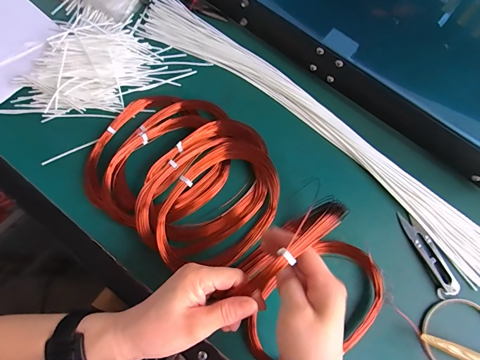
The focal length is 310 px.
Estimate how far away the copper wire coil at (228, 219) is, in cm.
35.6
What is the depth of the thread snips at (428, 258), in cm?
35.8
